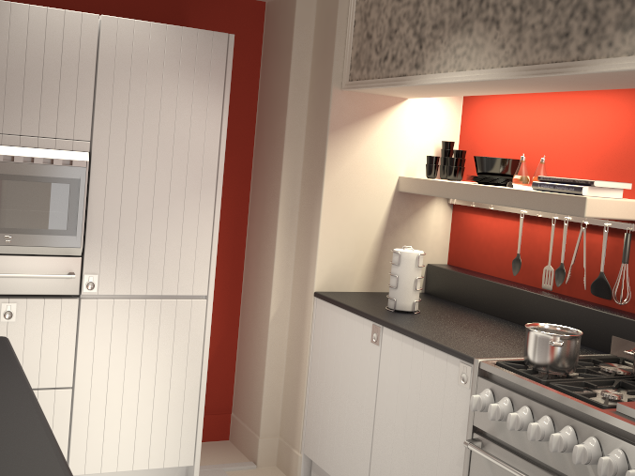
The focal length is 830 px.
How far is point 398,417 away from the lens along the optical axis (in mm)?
3648

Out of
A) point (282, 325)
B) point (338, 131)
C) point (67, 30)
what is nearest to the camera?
point (67, 30)

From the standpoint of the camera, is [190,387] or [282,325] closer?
[190,387]

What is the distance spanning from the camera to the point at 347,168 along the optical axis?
4377mm

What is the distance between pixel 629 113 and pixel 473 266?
4.12ft

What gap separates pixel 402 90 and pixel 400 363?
4.32 ft

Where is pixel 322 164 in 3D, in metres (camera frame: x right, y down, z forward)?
(0.02, -0.38, 4.34)

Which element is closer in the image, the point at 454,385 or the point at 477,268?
the point at 454,385

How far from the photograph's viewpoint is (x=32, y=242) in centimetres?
364

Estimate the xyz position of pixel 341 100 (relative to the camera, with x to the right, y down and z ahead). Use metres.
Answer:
(0.13, -0.71, 4.31)

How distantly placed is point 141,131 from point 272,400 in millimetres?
1719

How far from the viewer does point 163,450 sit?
408cm

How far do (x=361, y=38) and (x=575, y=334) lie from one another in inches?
73.1

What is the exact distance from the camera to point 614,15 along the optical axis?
2702mm

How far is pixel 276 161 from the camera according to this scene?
4584 millimetres

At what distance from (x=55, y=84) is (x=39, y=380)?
134 cm

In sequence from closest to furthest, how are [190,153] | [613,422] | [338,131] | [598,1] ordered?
[613,422] → [598,1] → [190,153] → [338,131]

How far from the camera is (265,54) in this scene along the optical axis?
4.77 metres

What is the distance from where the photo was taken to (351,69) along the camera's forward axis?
4.24 m

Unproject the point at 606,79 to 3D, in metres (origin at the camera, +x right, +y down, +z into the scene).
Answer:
(1.01, -0.55, 2.92)

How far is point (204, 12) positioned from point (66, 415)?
2.30 meters

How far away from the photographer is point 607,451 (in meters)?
2.59

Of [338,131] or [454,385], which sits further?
[338,131]
